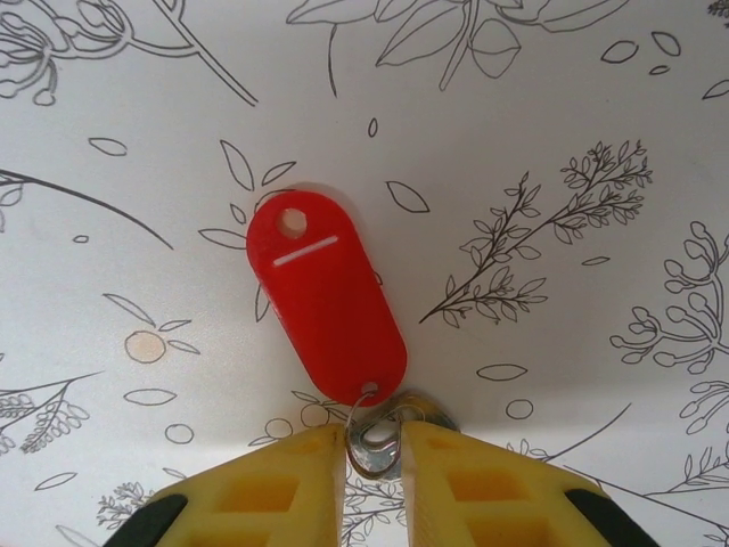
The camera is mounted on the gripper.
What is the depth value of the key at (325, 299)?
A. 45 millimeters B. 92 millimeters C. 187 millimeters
B
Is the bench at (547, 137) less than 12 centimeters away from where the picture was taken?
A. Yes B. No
A
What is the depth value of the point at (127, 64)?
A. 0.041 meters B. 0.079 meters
B
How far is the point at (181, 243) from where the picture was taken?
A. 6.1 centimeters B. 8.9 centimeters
B
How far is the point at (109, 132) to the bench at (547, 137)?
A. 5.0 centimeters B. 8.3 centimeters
B
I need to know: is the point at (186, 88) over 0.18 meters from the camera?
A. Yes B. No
B
